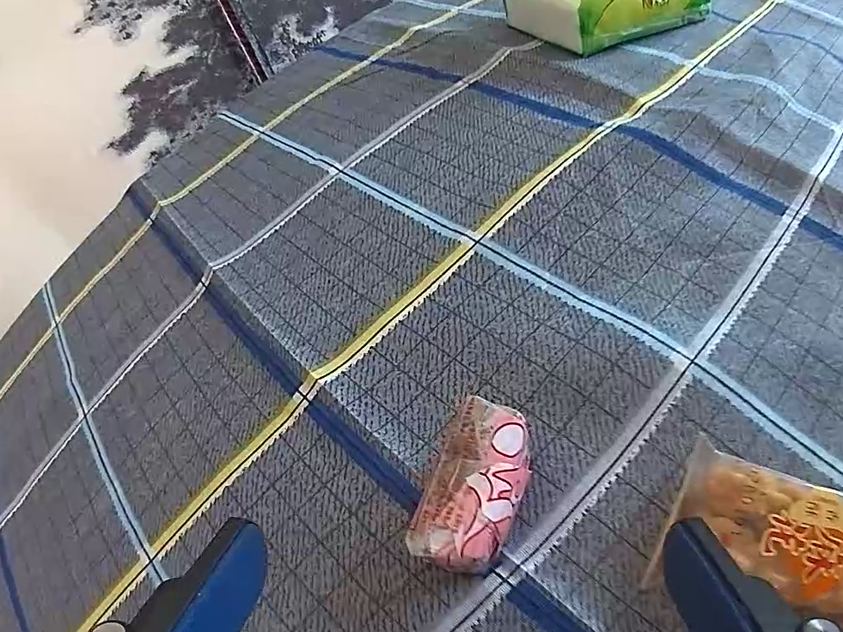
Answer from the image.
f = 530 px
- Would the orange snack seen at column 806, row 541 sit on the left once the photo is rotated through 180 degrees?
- Yes.
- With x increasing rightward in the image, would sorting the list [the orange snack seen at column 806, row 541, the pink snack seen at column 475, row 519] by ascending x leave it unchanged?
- No.
